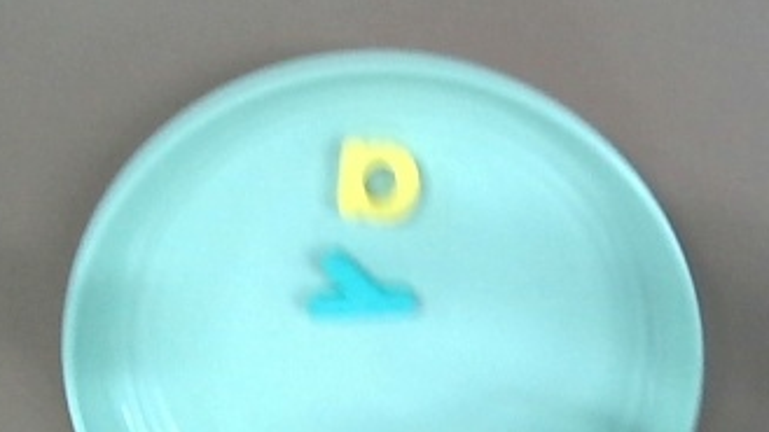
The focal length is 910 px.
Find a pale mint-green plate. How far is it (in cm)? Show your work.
Position in the image: (534, 377)
Edges: (66, 319), (699, 339)
Apparent size = sqrt((699 - 66)^2 + (339 - 319)^2) = 633 px
Actual size: about 19.5 cm
Depth = focal length * actual size / apparent size = 910 * 19.5 / 633 = 28.0 cm
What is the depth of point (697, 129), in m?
0.289
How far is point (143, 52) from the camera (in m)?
0.281
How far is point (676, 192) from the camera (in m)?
0.294
